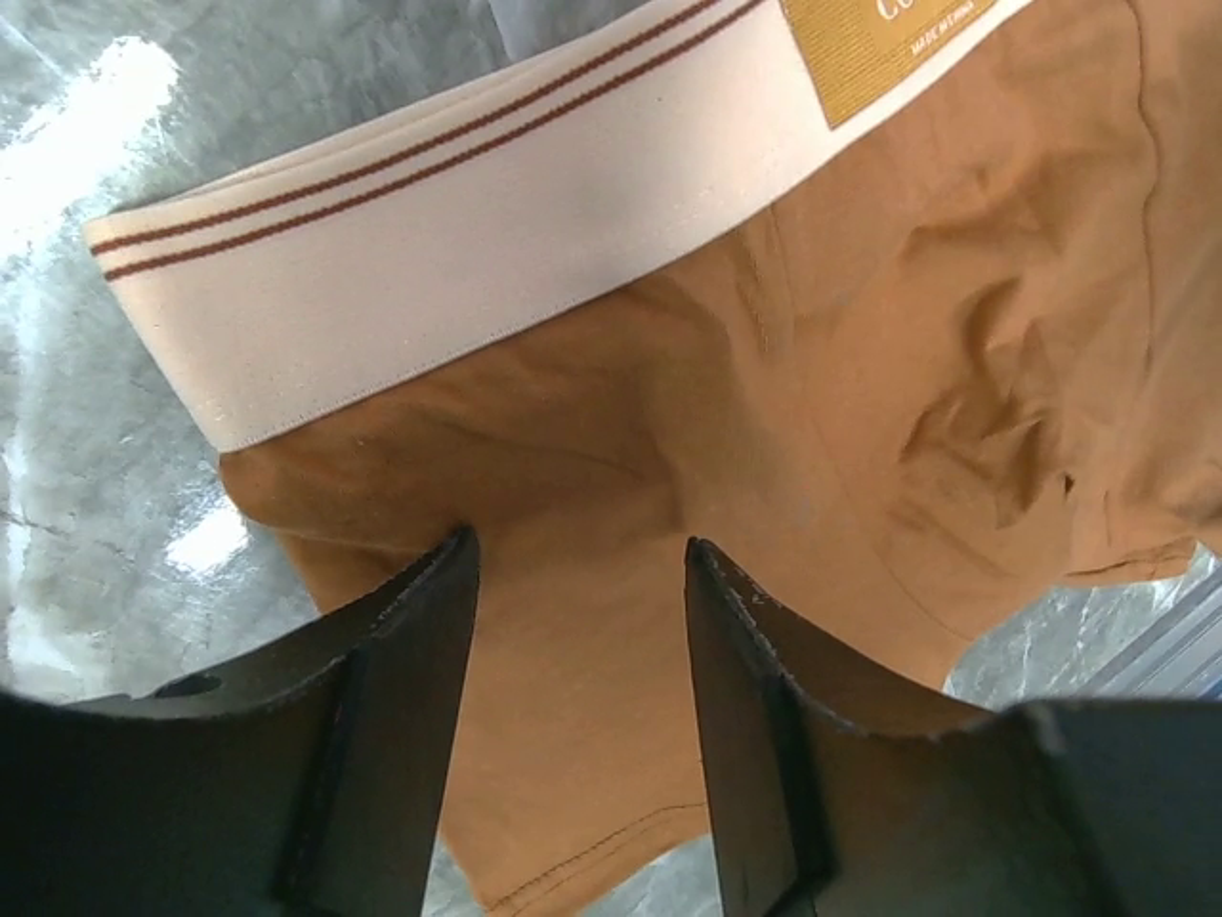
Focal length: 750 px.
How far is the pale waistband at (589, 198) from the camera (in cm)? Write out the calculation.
Physical size ~ 3.8 cm
Edges: (534, 58), (623, 284)
Apparent size = sqrt((623 - 534)**2 + (284 - 58)**2) = 243 px
Distance from the camera = focal length * physical size / apparent size = 750 * 3.8 / 243 = 11.7 cm
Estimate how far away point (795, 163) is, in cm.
13.2
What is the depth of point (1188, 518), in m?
0.22
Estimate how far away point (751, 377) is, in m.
0.15
